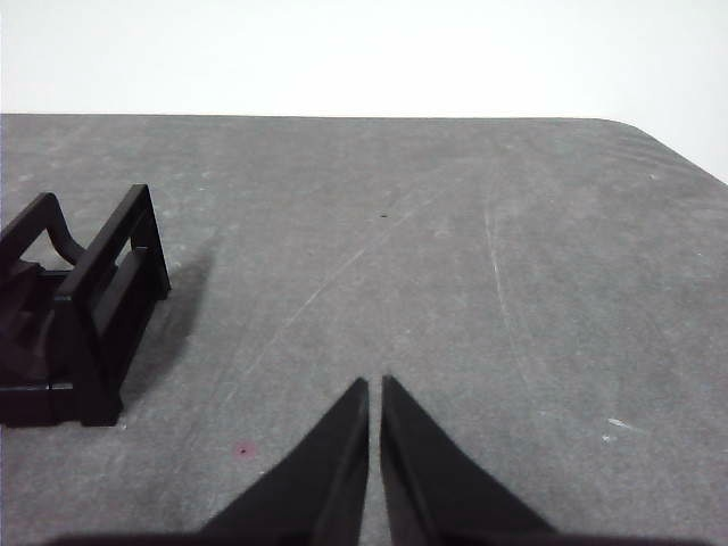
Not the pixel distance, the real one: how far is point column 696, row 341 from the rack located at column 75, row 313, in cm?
roughly 35.5 centimeters
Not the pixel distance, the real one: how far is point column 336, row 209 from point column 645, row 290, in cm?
roughly 26.0 centimeters
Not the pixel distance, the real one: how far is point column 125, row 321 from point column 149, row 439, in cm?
roughly 6.9 centimeters
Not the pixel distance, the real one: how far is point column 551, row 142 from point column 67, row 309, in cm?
roughly 58.7 centimeters
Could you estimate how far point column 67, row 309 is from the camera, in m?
roughly 0.219 meters
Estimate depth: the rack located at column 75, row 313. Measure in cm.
roughly 22.1 centimeters
